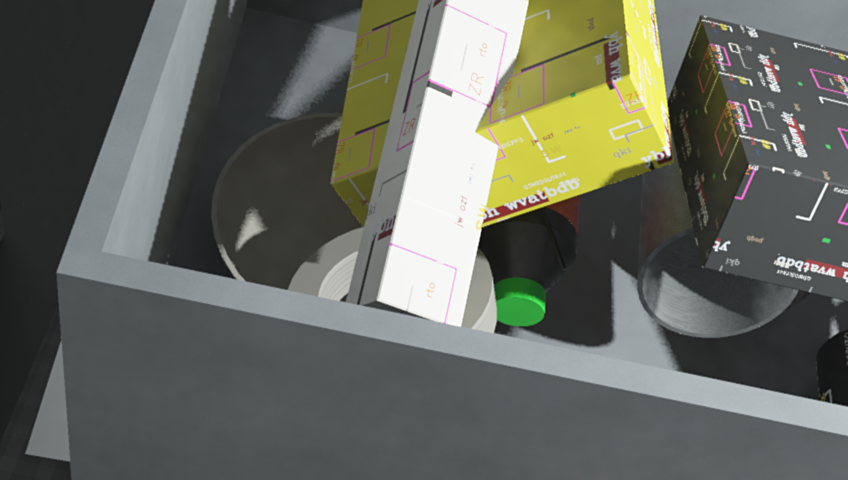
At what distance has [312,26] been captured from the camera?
2.887 ft

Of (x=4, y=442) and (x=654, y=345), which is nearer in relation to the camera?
(x=4, y=442)

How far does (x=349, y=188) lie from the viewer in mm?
618

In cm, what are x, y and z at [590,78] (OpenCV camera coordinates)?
(7.7, -7.5, 57.2)

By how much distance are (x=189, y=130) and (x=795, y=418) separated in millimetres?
366

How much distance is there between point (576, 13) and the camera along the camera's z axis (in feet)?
2.018

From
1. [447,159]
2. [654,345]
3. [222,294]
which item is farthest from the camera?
[654,345]

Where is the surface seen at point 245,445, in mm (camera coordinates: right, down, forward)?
(-83, 95, 570)

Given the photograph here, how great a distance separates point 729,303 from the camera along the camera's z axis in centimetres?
71.4

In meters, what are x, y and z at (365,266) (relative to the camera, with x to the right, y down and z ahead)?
(-0.027, 0.012, 0.572)

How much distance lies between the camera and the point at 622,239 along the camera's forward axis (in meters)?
0.823

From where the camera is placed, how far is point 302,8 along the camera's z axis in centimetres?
87.2

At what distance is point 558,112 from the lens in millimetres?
576

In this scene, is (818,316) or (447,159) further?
(818,316)

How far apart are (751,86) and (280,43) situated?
360 mm

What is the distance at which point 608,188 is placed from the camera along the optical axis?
2.778ft

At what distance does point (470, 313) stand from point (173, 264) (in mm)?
206

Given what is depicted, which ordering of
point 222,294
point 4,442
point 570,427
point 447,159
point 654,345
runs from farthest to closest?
point 654,345 → point 4,442 → point 447,159 → point 570,427 → point 222,294

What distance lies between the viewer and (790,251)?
1.905 feet

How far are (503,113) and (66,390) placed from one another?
9.37 inches

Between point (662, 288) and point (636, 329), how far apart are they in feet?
0.241

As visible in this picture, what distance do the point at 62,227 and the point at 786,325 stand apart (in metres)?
1.065
